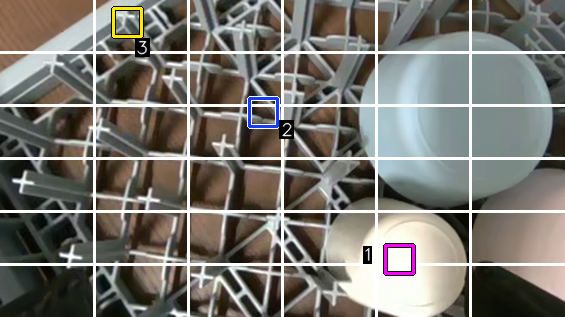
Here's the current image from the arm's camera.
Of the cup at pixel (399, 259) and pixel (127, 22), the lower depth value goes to the cup at pixel (399, 259).
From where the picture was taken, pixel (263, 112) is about 0.345 metres away.
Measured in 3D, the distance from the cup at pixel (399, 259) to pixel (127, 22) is 0.244 metres.
